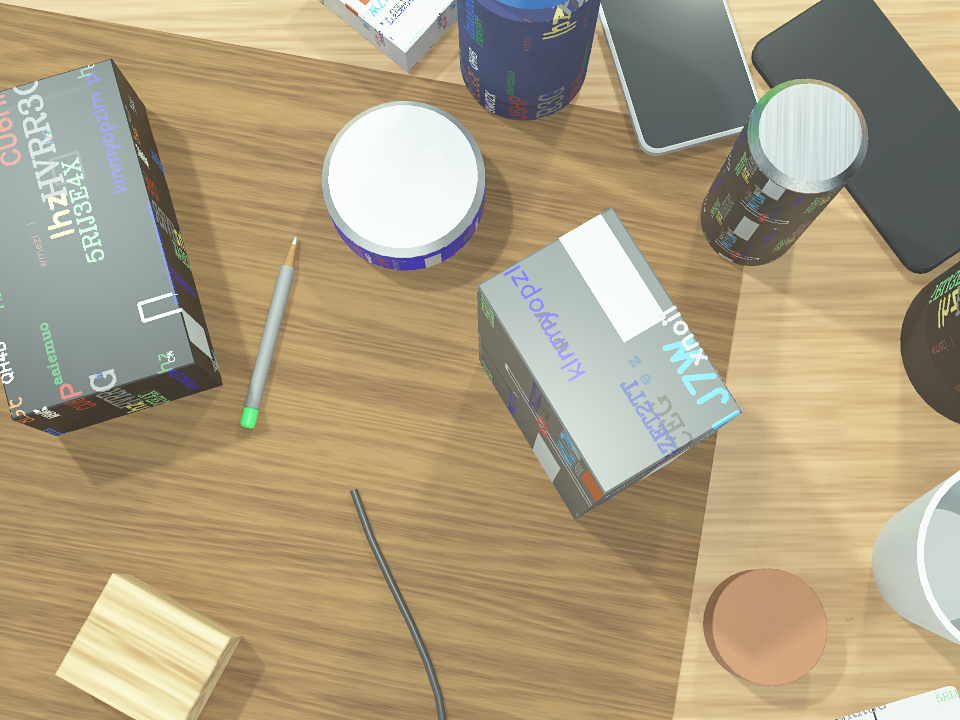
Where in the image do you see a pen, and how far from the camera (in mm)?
[269, 339], 670 mm

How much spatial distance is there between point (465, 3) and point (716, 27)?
17.4cm

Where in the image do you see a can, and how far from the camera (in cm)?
(783, 170), 55.4 cm

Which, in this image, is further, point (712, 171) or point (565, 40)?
point (712, 171)

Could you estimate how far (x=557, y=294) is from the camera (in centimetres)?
50.7

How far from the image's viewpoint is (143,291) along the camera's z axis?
24.25 inches

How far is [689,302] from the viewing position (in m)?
0.681

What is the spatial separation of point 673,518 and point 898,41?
29.0 cm

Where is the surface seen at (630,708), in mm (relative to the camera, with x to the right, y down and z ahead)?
(76, 176, 643)

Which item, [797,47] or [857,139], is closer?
[857,139]

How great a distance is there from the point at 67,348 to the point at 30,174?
0.090 metres

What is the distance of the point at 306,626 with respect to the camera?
25.62 inches

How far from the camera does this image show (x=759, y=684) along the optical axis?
24.40 inches

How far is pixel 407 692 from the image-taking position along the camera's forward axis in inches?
25.38

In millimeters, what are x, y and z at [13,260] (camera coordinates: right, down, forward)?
(-227, -48, 619)

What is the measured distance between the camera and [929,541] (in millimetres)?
654

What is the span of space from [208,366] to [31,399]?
86mm

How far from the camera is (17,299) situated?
0.615 m

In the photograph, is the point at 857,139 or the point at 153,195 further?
the point at 153,195
